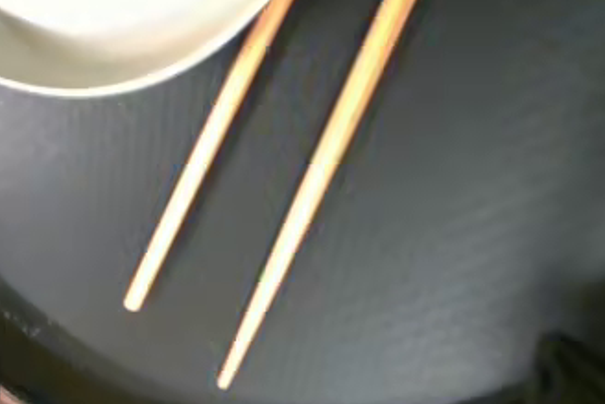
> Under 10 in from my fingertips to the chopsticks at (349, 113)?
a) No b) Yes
b
